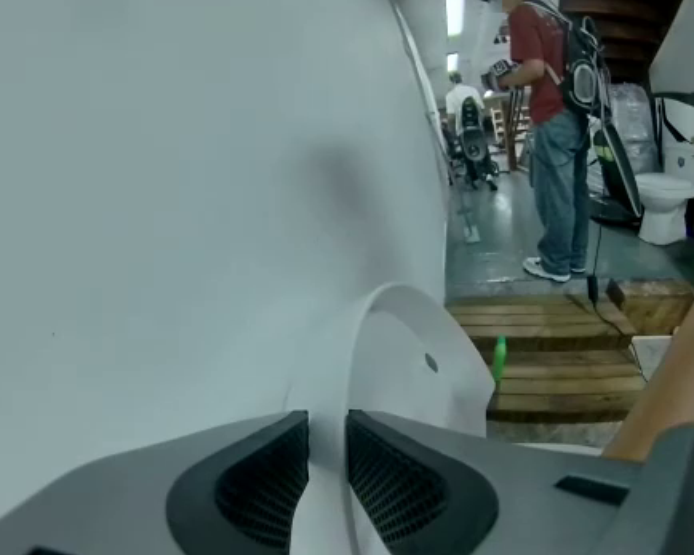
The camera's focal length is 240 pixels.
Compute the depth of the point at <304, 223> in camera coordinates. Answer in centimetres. 24.2
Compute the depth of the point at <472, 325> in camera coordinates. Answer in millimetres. 1209
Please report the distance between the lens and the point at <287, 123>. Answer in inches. 8.8
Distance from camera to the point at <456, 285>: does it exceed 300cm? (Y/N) N
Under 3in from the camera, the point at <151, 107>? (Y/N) N
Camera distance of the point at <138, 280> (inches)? 4.1
